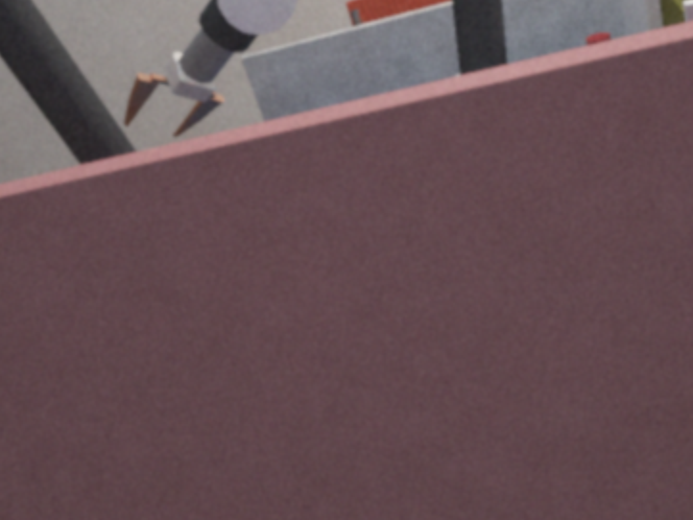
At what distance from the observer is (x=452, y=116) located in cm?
31.9

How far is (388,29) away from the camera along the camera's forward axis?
1355 millimetres

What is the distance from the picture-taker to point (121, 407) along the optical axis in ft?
1.457

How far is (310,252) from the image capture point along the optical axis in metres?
0.368

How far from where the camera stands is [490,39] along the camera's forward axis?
997mm

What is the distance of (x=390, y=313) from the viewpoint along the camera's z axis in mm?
378

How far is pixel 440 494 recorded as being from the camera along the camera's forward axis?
435 mm
